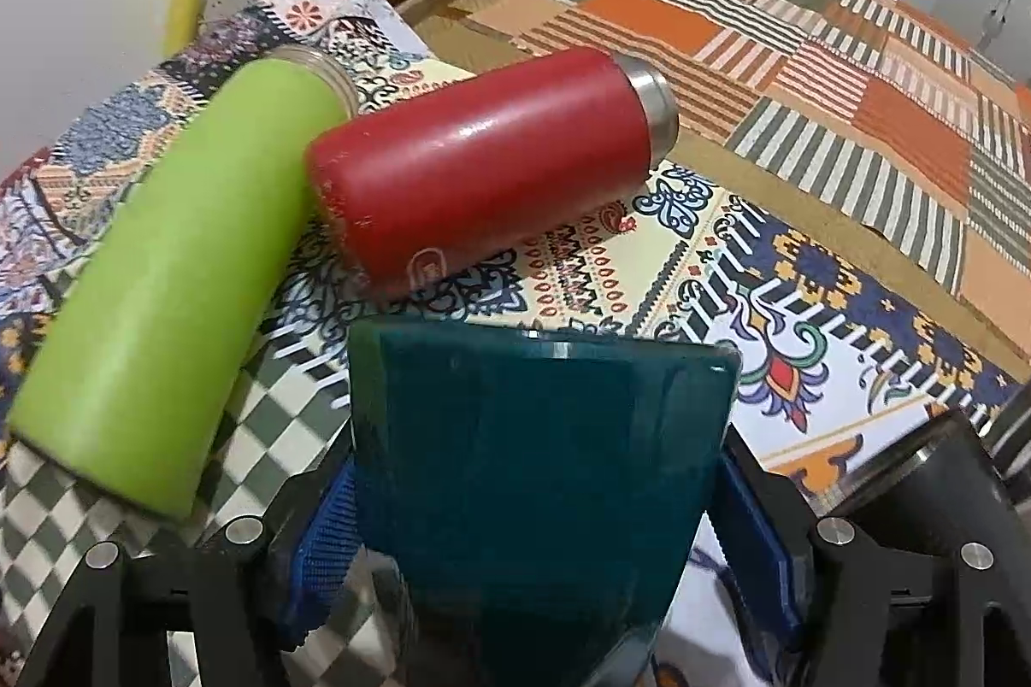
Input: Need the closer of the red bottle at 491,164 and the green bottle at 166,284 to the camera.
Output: The green bottle is in front.
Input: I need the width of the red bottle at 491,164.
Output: Something like 6 cm.
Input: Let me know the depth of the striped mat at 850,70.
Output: Its depth is about 60 cm.
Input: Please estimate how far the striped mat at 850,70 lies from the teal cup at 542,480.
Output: approx 76 cm
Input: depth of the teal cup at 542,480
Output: It's about 9 cm away.
